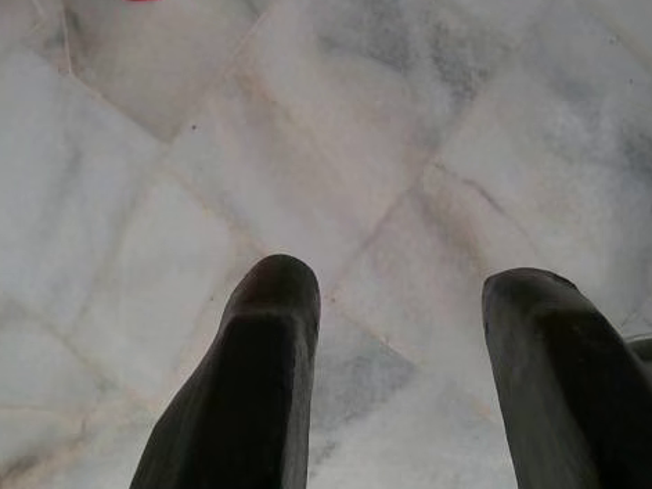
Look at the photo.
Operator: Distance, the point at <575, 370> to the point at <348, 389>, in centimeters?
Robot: Approximately 60.1 centimeters.
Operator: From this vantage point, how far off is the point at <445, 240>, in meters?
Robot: Approximately 0.625 meters.
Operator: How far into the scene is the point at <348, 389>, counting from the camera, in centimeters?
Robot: Approximately 64.4 centimeters.
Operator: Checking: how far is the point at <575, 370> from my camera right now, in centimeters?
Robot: Approximately 6.3 centimeters.
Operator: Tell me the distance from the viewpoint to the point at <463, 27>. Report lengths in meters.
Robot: Approximately 0.628 meters.
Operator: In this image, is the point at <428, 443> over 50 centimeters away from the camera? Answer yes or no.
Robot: Yes.
